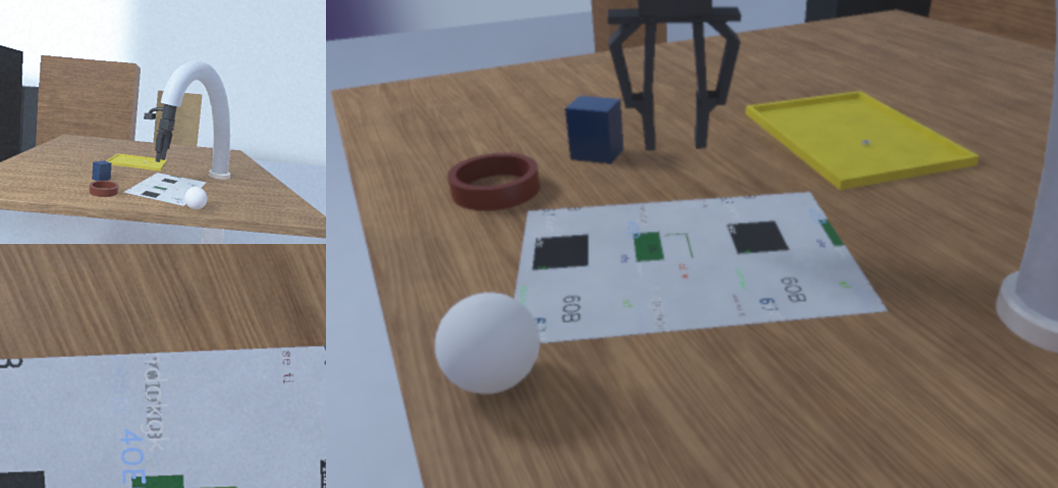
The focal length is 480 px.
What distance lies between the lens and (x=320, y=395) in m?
0.22

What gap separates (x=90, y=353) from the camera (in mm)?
238

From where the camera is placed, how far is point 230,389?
230mm

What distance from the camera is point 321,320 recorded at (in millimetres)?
225

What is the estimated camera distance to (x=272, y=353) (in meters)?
0.23

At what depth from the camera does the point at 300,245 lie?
8.90 inches
